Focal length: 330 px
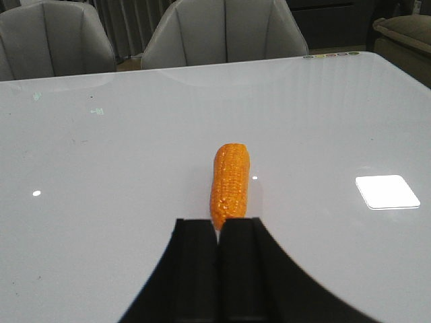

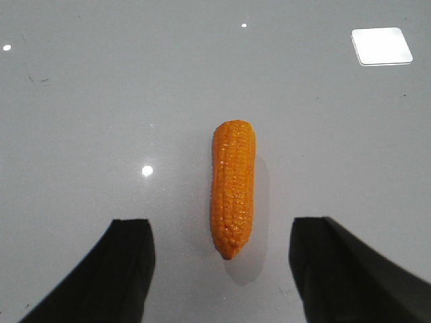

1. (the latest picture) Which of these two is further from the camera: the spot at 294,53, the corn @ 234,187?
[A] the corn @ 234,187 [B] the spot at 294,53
[B]
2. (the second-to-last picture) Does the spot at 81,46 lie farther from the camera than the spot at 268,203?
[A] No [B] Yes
[B]
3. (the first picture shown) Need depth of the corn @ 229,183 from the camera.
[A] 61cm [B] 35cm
[B]
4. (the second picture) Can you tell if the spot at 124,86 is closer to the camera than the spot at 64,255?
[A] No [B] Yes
[A]
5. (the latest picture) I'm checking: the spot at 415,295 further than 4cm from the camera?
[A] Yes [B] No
[A]
